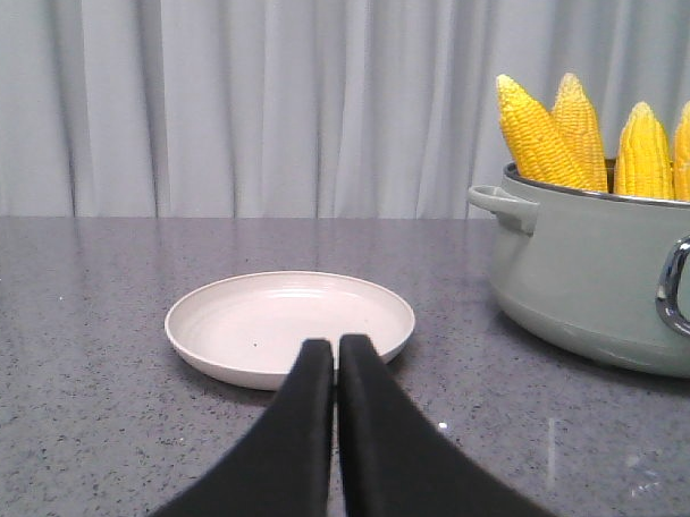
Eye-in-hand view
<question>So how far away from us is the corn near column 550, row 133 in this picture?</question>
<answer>18.5 in</answer>
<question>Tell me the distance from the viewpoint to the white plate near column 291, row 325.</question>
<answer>18.7 in</answer>
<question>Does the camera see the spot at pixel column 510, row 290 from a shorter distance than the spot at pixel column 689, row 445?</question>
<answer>nope</answer>
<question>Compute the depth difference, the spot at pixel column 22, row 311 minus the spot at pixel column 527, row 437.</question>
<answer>6.3 in</answer>
